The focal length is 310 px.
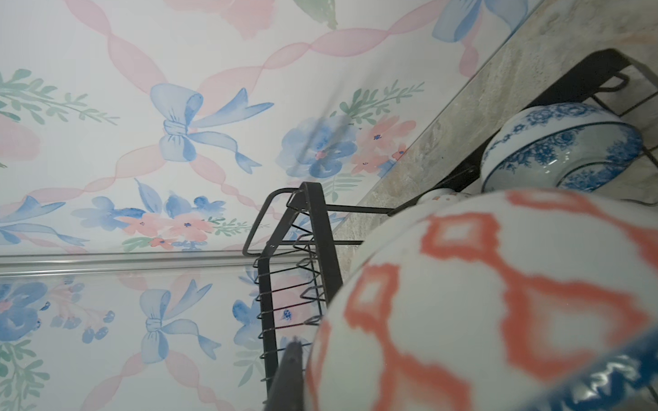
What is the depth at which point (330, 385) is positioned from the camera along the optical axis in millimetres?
64

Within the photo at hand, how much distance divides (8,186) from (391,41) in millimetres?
589

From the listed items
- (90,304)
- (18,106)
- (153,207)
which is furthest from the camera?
(90,304)

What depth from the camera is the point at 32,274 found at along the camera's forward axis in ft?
1.93

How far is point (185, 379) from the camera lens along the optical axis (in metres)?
0.63

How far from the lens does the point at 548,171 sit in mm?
320

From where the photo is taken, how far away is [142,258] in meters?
0.68

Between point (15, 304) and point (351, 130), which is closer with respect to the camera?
point (351, 130)

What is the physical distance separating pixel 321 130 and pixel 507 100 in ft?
0.83

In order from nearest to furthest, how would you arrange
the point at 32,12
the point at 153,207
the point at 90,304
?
the point at 32,12 → the point at 153,207 → the point at 90,304

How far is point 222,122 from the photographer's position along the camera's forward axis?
423 millimetres

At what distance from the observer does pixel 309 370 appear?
0.07 metres

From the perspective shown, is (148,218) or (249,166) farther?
(148,218)

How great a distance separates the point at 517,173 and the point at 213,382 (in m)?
0.67

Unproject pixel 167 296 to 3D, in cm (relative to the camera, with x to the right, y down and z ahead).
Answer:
(-36.9, 19.3, 68.9)

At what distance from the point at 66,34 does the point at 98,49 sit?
28 mm

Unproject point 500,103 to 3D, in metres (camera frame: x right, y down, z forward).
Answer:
(0.214, -0.121, 0.388)

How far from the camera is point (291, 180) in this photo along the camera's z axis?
573 millimetres

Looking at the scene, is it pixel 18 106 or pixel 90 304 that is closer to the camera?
pixel 18 106

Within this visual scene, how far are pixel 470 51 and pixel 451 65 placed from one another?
2.6 cm

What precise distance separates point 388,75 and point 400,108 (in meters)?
0.07

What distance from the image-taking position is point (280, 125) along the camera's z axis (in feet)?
1.48

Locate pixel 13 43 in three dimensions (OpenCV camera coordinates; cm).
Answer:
(-31.9, -15.4, 28.2)
